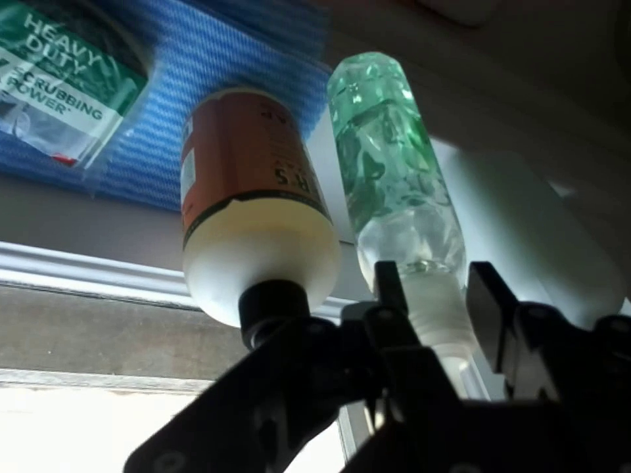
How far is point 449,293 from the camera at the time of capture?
166mm

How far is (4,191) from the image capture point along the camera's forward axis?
0.273 meters

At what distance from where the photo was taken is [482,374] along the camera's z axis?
0.327 meters

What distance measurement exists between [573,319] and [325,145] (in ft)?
0.562

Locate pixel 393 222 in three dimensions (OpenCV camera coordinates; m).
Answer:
(0.028, -0.005, 0.172)

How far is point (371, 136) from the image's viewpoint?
19.5cm

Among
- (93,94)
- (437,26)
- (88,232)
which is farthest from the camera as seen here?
(437,26)

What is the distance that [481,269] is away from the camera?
15.7 centimetres

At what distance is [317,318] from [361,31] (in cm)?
39.8

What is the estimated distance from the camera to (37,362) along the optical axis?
33.8 cm

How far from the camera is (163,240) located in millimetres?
300

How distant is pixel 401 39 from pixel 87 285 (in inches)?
14.65

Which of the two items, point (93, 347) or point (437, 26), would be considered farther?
point (437, 26)

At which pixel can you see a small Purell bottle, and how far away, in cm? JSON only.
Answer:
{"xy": [394, 165], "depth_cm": 18.5}

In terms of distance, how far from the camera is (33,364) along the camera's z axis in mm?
337

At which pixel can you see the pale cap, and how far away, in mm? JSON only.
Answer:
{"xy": [436, 309], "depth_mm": 162}

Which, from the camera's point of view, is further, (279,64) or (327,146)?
(327,146)

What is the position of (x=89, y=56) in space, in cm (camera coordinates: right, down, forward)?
(-10.0, -8.0, 22.2)
